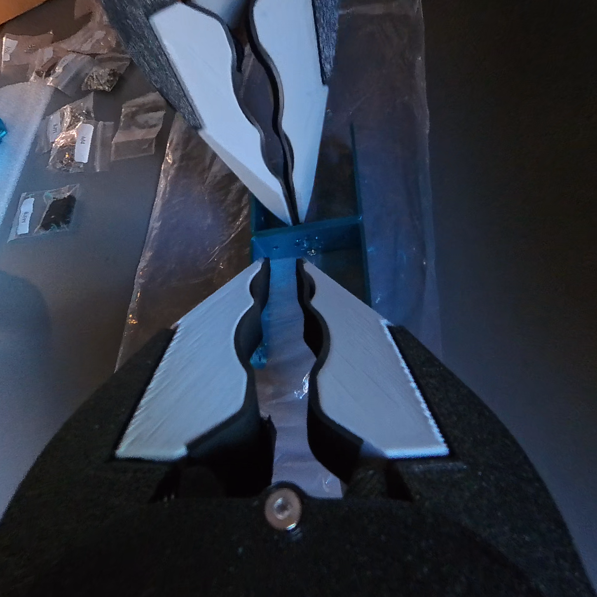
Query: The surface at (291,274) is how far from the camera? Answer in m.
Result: 0.182 metres
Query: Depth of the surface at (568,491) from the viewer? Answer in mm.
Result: 129 millimetres
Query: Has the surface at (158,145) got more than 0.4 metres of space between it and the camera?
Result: Nope
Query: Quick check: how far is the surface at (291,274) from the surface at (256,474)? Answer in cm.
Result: 10.0 centimetres
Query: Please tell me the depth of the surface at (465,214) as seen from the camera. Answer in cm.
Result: 17.0 centimetres
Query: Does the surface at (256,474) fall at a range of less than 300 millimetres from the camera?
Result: Yep
